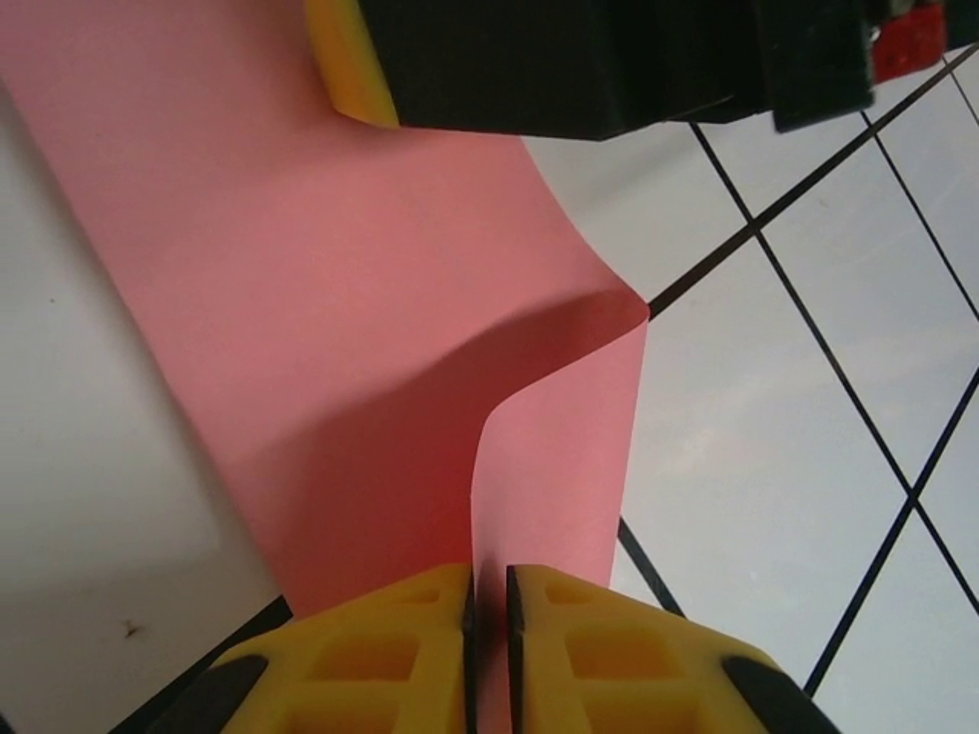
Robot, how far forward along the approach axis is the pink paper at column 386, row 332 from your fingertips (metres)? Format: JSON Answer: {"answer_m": 0.04}
